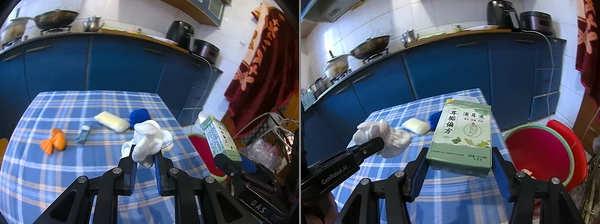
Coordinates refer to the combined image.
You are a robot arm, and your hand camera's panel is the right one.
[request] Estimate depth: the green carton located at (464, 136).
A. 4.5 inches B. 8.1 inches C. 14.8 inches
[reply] A
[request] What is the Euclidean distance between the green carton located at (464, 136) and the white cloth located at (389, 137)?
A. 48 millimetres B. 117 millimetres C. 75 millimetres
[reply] B
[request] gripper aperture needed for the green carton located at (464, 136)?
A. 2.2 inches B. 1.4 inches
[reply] A
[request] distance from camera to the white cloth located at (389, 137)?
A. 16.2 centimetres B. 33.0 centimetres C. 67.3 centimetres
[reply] A
